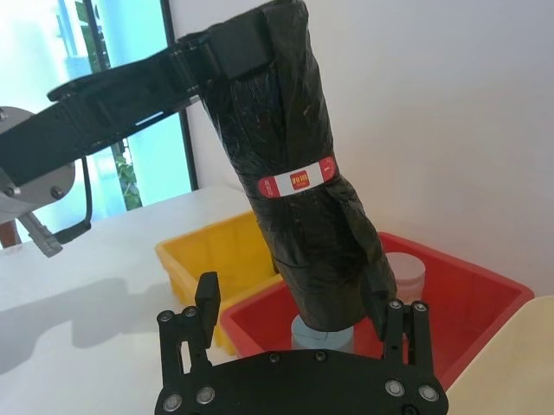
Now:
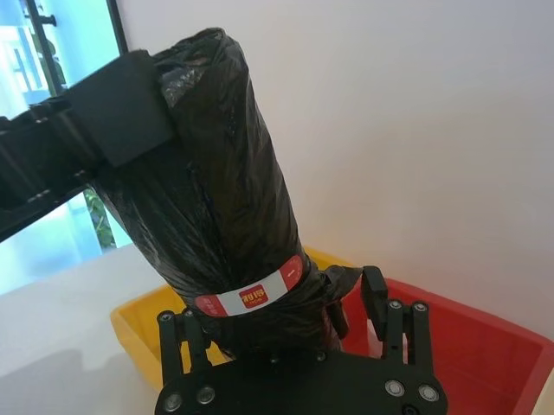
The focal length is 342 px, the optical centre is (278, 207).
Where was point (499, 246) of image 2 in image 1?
[496, 213]
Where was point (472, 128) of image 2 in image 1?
[482, 105]
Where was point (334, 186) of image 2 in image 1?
[355, 155]
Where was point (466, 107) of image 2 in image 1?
[478, 86]
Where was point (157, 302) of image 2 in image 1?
[193, 240]
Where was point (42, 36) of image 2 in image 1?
[89, 6]
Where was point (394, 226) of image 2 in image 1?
[406, 193]
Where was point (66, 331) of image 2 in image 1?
[111, 264]
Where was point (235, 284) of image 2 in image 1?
[289, 167]
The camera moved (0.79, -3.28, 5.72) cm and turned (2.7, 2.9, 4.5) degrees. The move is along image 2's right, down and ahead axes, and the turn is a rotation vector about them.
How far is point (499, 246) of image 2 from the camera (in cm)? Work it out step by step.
In image 1: (496, 213)
Lens distortion: small
Without the rotation = (496, 213) rotated by (-2.7, -2.9, -4.5) degrees = (473, 213)
Shift in y = 213 - 246 = -33 px
Pixels from centre = 213 - 207 = 6 px
Depth = (focal length · move down - pixels from centre · move ahead) / shift = (342 · (-3.28) - 6 · 5.72) / (-33) = (-1121.76 - 34.32) / (-33) = -1156.08 / (-33) = 35.0 cm
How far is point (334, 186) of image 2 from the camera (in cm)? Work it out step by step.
In image 1: (355, 155)
Lens distortion: small
Without the rotation = (355, 155) rotated by (-2.7, -2.9, -4.5) degrees = (333, 167)
Shift in y = 167 - 186 = -19 px
Pixels from centre = 167 - 207 = -40 px
Depth = (focal length · move down - pixels from centre · move ahead) / shift = (342 · (-3.28) - (-40) · 5.72) / (-19) = (-1121.76 - (-228.8)) / (-19) = -892.96 / (-19) = 47.0 cm
